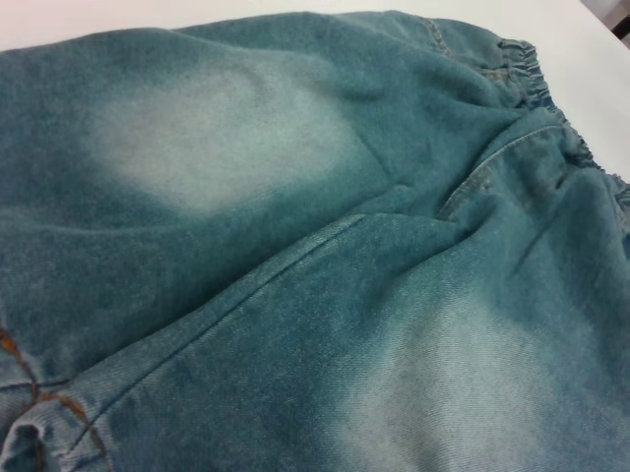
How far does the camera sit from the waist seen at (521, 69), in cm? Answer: 50.9 centimetres.
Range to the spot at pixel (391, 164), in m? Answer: 0.385 metres.
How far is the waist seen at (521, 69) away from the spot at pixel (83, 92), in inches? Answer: 14.4 inches.
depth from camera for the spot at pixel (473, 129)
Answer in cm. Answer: 44.1 centimetres.
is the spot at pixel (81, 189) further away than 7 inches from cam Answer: Yep.
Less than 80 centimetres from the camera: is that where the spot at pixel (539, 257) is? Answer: Yep.
